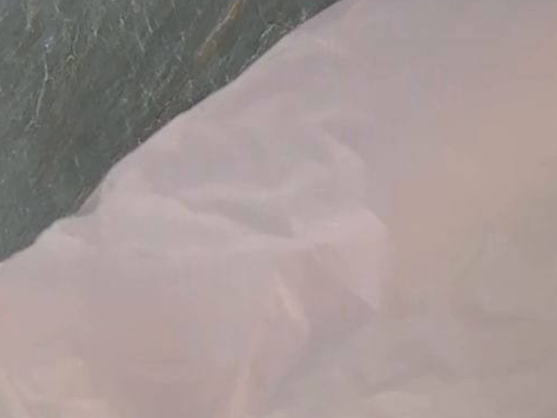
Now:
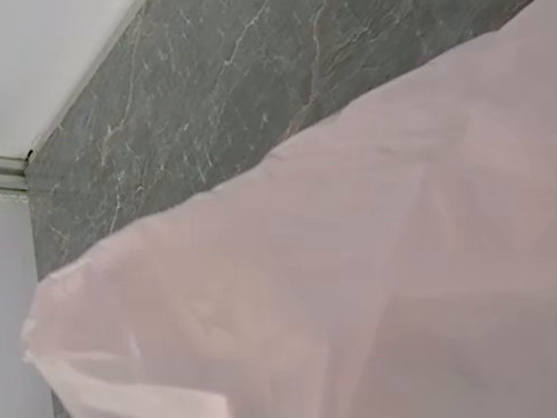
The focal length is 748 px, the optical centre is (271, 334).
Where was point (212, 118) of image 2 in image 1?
out of view
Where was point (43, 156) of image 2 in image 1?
out of view
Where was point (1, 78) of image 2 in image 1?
out of view
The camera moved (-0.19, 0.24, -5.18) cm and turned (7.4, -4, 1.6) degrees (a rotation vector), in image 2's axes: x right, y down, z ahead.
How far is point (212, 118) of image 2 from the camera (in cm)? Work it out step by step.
Same point in image 1: out of view, so can't triangulate
Depth: about 51.8 cm
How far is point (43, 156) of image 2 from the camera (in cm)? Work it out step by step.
Same point in image 1: out of view, so can't triangulate
Depth: about 78.3 cm
